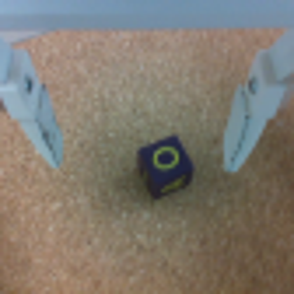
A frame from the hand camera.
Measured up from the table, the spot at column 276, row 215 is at 0 millimeters.
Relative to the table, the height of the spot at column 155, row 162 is 35 millimeters.
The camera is 299 millimeters above the table.
